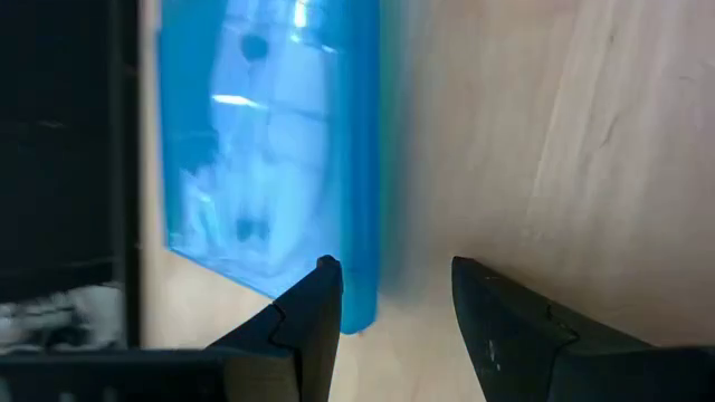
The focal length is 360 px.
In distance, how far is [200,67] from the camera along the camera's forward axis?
8.11 inches

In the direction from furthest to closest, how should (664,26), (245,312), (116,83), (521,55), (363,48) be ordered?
(116,83), (245,312), (363,48), (521,55), (664,26)

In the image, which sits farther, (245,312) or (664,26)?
(245,312)

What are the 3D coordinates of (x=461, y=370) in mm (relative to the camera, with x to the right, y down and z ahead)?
(34, 55, 120)

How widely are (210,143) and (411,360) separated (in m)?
0.156

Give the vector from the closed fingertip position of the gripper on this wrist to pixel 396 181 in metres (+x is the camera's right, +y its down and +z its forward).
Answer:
(0.003, -0.028, 0.022)

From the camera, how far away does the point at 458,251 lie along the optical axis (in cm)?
11.7

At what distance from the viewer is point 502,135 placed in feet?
0.337

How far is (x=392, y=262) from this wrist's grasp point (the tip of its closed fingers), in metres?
0.028

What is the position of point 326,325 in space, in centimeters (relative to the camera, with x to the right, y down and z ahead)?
(-0.8, 2.7, 8.1)

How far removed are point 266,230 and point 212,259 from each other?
6.4 cm

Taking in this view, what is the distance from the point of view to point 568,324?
6.5 centimetres

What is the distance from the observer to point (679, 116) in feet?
0.249

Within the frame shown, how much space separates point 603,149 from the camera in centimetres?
8.6

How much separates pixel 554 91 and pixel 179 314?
0.326m

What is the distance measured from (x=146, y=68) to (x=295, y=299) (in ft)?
1.041

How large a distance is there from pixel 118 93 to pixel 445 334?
13.83 inches

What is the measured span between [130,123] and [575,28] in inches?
14.25

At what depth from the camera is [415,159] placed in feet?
0.411

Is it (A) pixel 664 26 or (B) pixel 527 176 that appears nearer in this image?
(A) pixel 664 26

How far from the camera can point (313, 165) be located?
0.147m

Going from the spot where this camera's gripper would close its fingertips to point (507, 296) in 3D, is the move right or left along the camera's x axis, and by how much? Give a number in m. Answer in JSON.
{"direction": "right", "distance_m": 0.022}

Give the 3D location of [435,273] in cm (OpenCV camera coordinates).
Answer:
(2.5, 2.3, 12.4)

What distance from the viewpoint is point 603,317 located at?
0.089 metres

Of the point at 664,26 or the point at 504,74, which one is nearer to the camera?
the point at 664,26

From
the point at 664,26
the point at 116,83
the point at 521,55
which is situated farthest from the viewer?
the point at 116,83

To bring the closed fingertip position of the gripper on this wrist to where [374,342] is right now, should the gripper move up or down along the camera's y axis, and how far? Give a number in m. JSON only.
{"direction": "down", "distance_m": 0.037}
